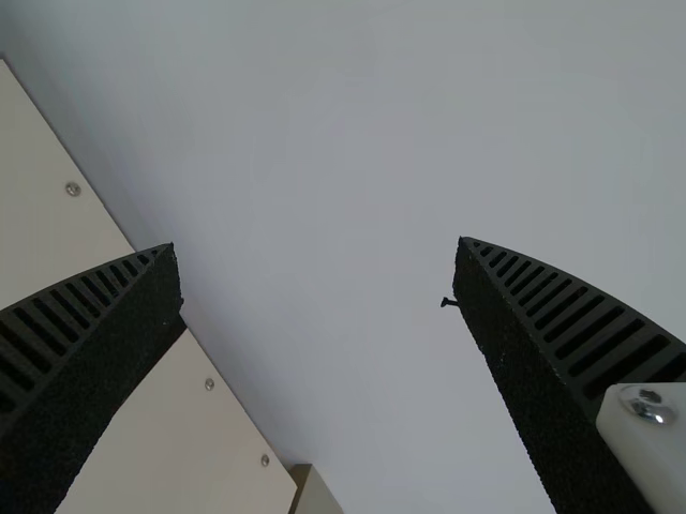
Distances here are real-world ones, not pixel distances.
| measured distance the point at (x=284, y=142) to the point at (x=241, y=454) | 37.7 cm |
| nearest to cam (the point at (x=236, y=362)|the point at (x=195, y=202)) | The point at (x=195, y=202) |
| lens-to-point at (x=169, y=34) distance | 36.5 cm |
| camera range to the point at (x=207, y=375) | 49.4 cm |
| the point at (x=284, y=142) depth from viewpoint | 39.0 cm |
